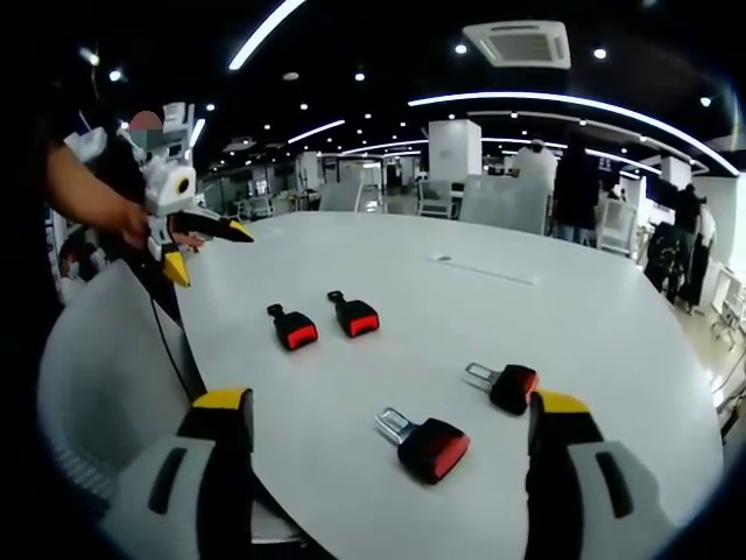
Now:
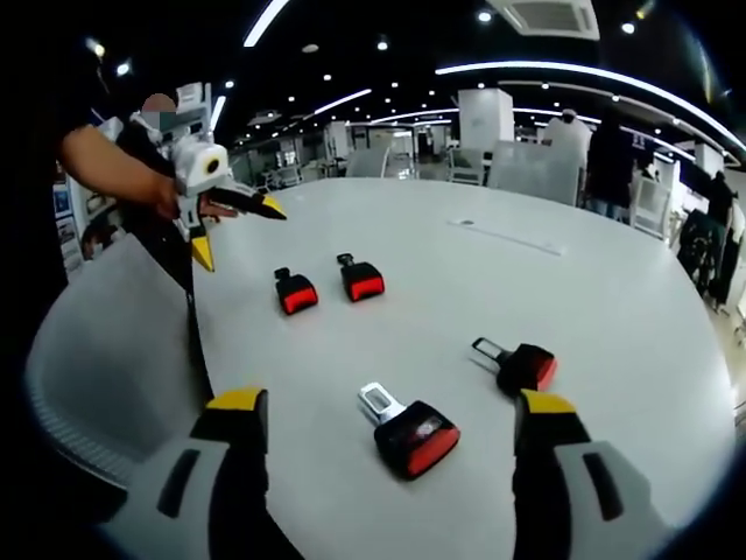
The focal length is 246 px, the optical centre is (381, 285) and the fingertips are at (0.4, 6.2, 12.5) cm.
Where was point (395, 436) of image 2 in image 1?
[416, 449]
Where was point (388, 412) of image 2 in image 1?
[405, 431]
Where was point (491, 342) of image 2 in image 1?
[481, 365]
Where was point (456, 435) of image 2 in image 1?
[467, 443]
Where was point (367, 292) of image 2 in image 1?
[364, 328]
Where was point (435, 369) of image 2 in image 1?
[436, 392]
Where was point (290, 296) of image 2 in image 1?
[292, 334]
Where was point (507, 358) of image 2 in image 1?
[497, 378]
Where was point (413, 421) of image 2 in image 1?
[431, 434]
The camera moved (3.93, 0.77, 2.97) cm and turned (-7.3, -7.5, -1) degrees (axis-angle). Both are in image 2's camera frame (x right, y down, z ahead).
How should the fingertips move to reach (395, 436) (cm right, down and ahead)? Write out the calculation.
In image 1: (416, 449)
Lens distortion: too large to triangulate
Estimated depth: about 14.3 cm
Right of the camera: about 1.0 cm
Down from the camera: about 10.2 cm
Offset = (right, down, depth) - fingertips = (1.0, 10.2, 14.3) - (0.4, 6.2, 12.5) = (0.6, 4.0, 1.8) cm
Between the fingers? no
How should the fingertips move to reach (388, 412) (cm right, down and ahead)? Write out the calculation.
In image 1: (405, 431)
Lens distortion: large, but it has little effect on this depth
Without the rotation = (405, 431) rotated by (7.3, 7.5, 1) degrees = (433, 394)
Parallax in x = 433 - 388 = 45 px
Pixels from centre = 433 - 381 = 52 px
Depth = (focal length * move right - pixels from centre * move ahead) / parallax = (246 * 3.93 - 52 * 2.97) / 45 = (966.78 - 154.44) / 45 = 812.34 / 45 = 18.1 cm
Right of the camera: about 0.6 cm
Down from the camera: about 10.3 cm
Offset = (right, down, depth) - fingertips = (0.6, 10.3, 18.1) - (0.4, 6.2, 12.5) = (0.2, 4.1, 5.6) cm
Between the fingers? no
